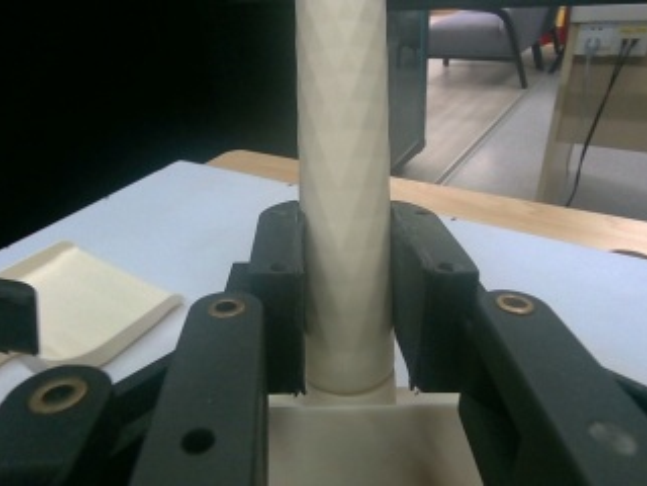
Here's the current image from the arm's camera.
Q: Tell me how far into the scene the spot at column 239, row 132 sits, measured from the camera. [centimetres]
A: 108cm
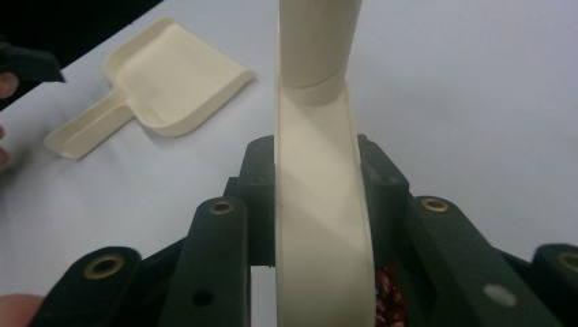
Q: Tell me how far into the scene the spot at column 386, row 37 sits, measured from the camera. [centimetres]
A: 26cm
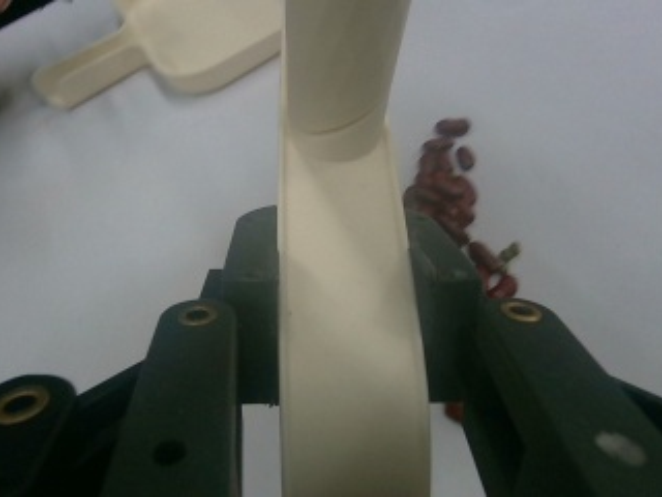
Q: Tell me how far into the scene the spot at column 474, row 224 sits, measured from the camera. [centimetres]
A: 21cm
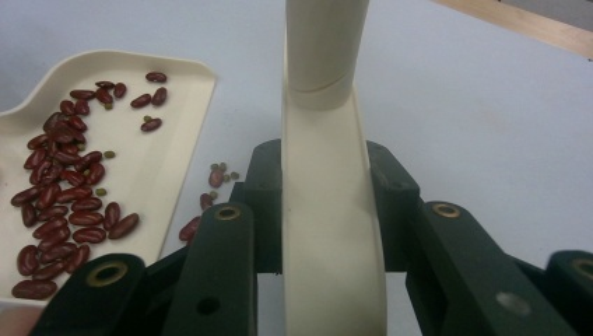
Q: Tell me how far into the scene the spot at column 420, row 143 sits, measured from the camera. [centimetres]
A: 21cm
